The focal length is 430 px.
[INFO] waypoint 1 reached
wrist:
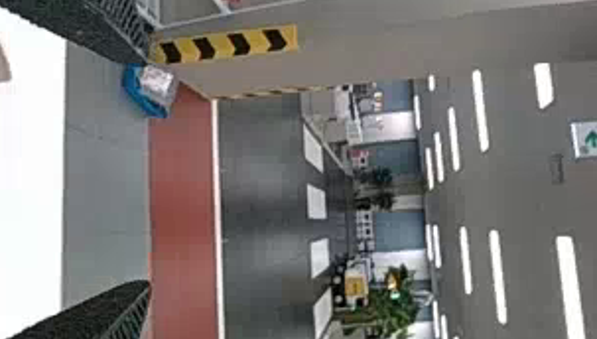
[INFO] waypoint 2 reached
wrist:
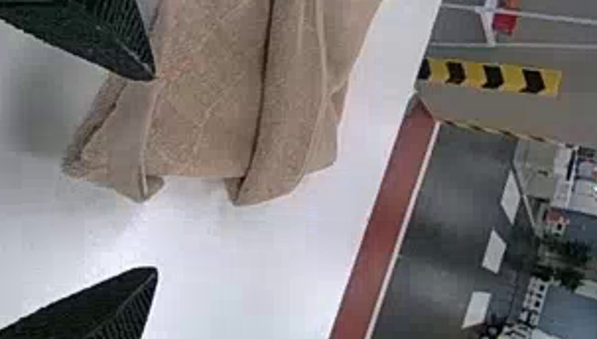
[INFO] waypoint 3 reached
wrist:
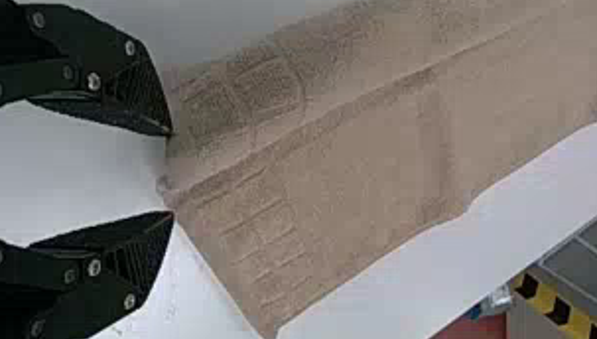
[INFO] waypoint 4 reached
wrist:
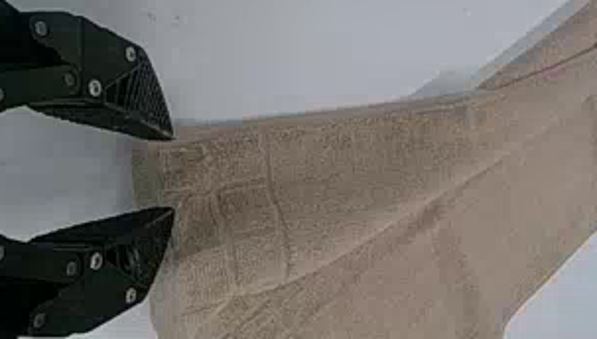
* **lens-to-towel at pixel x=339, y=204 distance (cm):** 28
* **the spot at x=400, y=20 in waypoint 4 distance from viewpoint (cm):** 29
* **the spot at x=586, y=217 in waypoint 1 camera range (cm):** 314
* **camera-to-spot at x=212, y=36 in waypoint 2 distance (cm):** 28
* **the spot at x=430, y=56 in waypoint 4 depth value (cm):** 31
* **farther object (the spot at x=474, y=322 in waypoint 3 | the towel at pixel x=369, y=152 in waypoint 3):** spot at x=474, y=322 in waypoint 3
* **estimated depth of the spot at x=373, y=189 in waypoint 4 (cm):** 29
